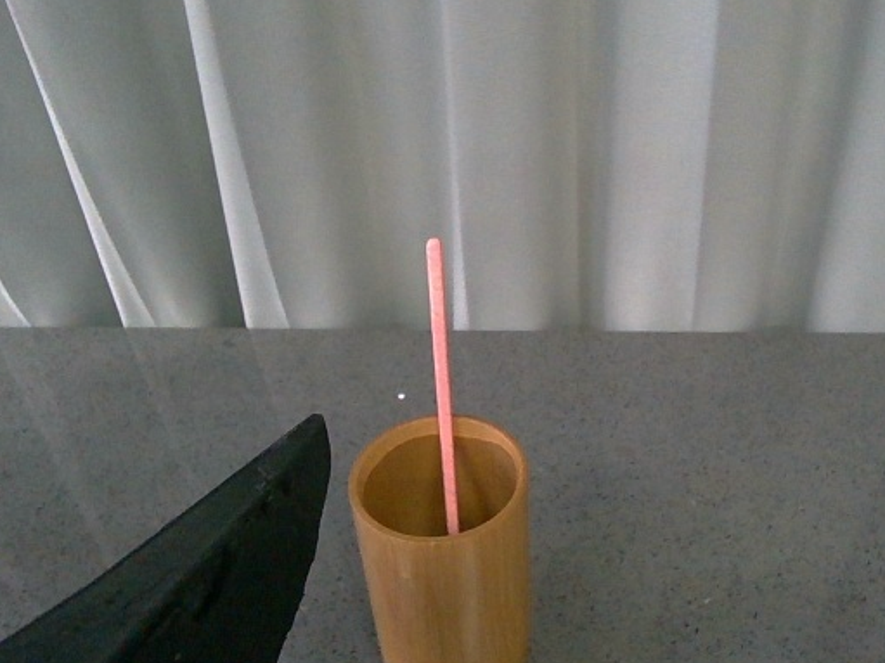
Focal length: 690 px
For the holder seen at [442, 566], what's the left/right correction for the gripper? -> 5.0 cm to the left, roughly.
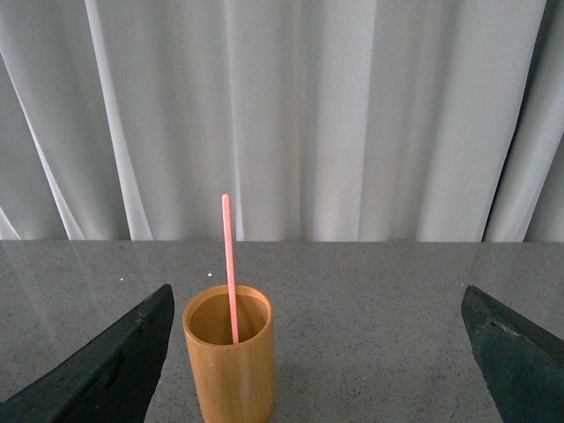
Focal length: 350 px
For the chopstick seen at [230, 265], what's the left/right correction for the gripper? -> 5.9 cm to the left, roughly.
